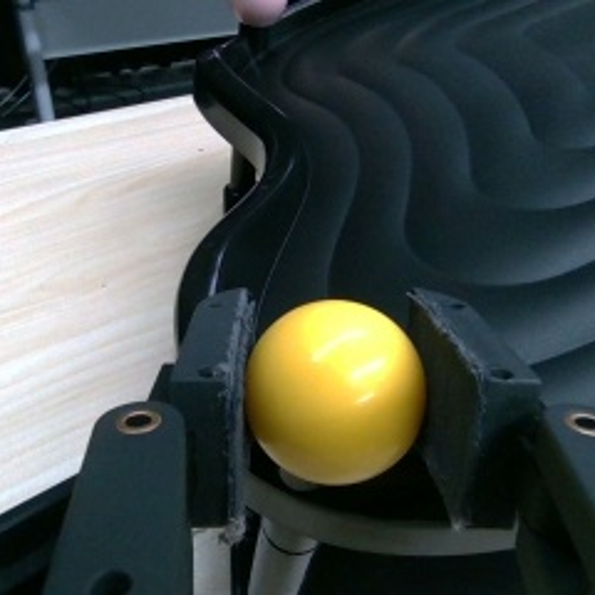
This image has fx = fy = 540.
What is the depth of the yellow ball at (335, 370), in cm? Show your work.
Actual span ≈ 3.0 cm
Opposite edges: (335, 301), (335, 484)
Apparent span = 484 - 301 = 183 px
Distance from the camera = focal length · actual span / apparent span = 540 · 3.0 / 183 = 8.9 cm
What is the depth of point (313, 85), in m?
0.224
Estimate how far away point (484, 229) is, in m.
0.157
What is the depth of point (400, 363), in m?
0.089
